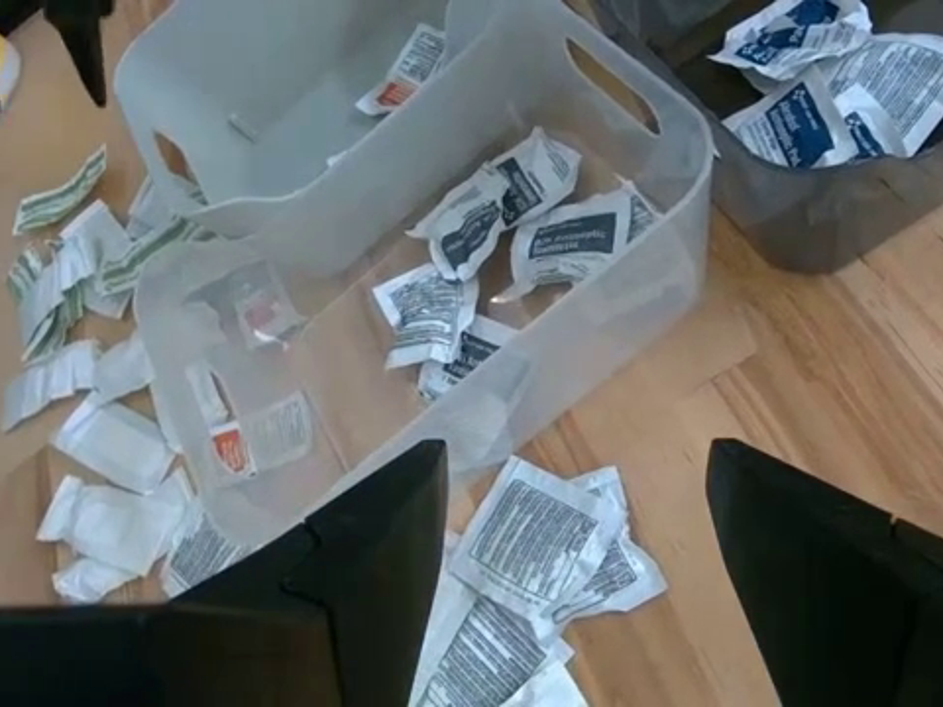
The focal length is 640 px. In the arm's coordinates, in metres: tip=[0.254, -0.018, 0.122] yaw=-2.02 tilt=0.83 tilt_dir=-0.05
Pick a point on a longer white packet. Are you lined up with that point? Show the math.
Longer white packet: pixel (543, 529)
Going straight down, the gripper lands at: (706, 544)
Gap right in the picture ≈ -0.057 m
Gap up in the picture ≈ 0.007 m
Picture right, in the arm's axes = (cos(yaw), sin(yaw)) = (cos(-2.02), sin(-2.02)) = (-0.434, -0.901)
Picture up, in the arm's axes = (-sin(yaw), cos(yaw)) = (0.901, -0.434)
Move = gap right × picture right + gap up × picture up = -0.057 × (-0.434, -0.901) + 0.007 × (0.901, -0.434) = (0.031, 0.048) m
New position = tip + move = (0.254, -0.018) + (0.031, 0.048) = (0.285, 0.030) m
Length of the move = √(0.031² + 0.048²) = 0.057 m
Lined up (within 0.02 m)? 0.057 ≥ 0.02, so no
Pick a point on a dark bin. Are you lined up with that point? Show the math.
Dark bin: pixel (814, 215)
Going straight down, the gripper lands at: (706, 544)
Gap right in the picture ≈ 0.050 m
Gap up in the picture ≈ 0.093 m
Picture right, in the arm's axes = (cos(yaw), sin(yaw)) = (cos(-2.02), sin(-2.02)) = (-0.434, -0.901)
Picture up, in the arm's axes = (-sin(yaw), cos(yaw)) = (0.901, -0.434)
Move = gap right × picture right + gap up × picture up = 0.050 × (-0.434, -0.901) + 0.093 × (0.901, -0.434) = (0.062, -0.085) m
New position = tip + move = (0.254, -0.018) + (0.062, -0.085) = (0.316, -0.103) m
Length of the move = √(0.062² + (-0.085)²) = 0.105 m
Lined up (within 0.02 m)? 0.105 ≥ 0.02, so no
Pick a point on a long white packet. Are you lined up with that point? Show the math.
Long white packet: pixel (425, 303)
Going straight down, the gripper lands at: (706, 544)
Gap right in the picture ≈ -0.105 m
Gap up in the picture ≈ 0.103 m
Picture right, in the arm's axes = (cos(yaw), sin(yaw)) = (cos(-2.02), sin(-2.02)) = (-0.434, -0.901)
Picture up, in the arm's axes = (-sin(yaw), cos(yaw)) = (0.901, -0.434)
Move = gap right × picture right + gap up × picture up = -0.105 × (-0.434, -0.901) + 0.103 × (0.901, -0.434) = (0.138, 0.050) m
New position = tip + move = (0.254, -0.018) + (0.138, 0.050) = (0.392, 0.032) m
Length of the move = √(0.138² + 0.050²) = 0.147 m
Lined up (within 0.02 m)? 0.147 ≥ 0.02, so no
